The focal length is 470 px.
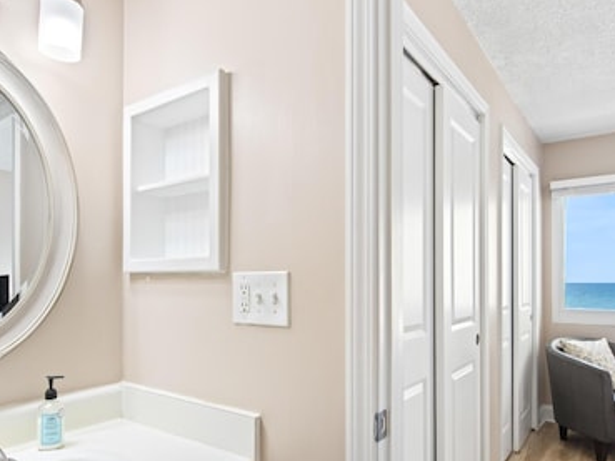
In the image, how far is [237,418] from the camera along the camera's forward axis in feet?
3.86

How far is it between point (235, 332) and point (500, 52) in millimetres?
2196

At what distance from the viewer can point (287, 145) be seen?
1.18m

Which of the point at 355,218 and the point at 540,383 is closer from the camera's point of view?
the point at 355,218

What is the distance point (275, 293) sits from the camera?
1.15 meters

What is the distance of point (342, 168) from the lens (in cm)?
108

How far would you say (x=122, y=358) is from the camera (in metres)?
1.52

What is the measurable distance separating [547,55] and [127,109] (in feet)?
7.29

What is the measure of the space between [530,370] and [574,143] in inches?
76.5

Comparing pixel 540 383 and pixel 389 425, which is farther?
pixel 540 383

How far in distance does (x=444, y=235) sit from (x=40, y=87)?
1.54 m

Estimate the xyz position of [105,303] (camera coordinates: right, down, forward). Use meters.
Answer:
(-0.66, 0.24, 1.50)

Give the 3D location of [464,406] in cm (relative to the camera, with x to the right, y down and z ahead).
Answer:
(73, 83, 216)

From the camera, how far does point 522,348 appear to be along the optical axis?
346 centimetres

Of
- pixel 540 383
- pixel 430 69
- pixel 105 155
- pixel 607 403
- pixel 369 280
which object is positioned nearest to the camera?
pixel 369 280

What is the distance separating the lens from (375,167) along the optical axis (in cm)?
106

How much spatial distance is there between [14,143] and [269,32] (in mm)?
762

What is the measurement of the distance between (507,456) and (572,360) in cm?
81

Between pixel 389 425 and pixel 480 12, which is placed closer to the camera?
pixel 389 425

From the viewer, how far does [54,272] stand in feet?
4.45

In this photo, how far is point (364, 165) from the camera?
105 cm

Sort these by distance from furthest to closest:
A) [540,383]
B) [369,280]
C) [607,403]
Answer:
[540,383] > [607,403] > [369,280]

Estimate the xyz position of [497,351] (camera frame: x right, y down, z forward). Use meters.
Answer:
(1.08, 0.70, 2.68)
